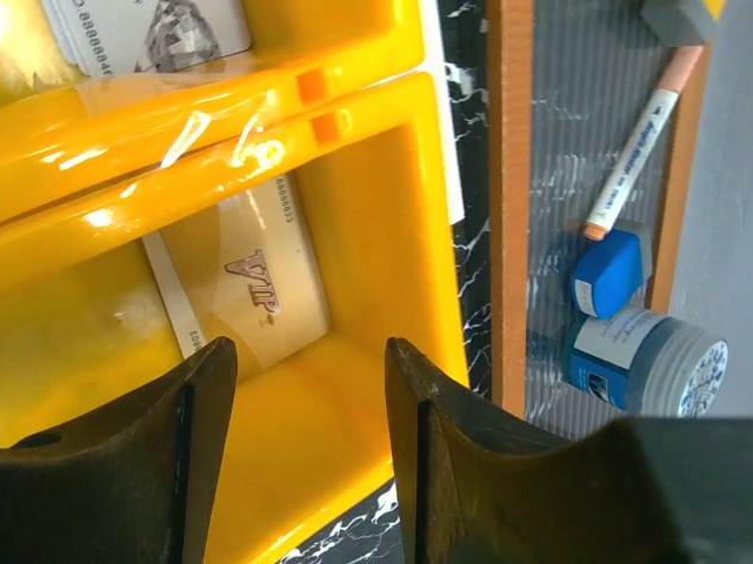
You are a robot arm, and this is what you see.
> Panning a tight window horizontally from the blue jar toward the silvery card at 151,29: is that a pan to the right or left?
left
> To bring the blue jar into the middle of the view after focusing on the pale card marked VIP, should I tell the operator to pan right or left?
right
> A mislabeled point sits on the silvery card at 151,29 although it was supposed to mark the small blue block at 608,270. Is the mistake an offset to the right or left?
left
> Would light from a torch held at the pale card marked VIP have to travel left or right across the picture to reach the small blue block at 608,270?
right
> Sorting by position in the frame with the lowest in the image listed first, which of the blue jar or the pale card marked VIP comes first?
the blue jar
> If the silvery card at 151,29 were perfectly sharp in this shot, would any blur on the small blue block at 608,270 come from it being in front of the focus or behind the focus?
behind the focus
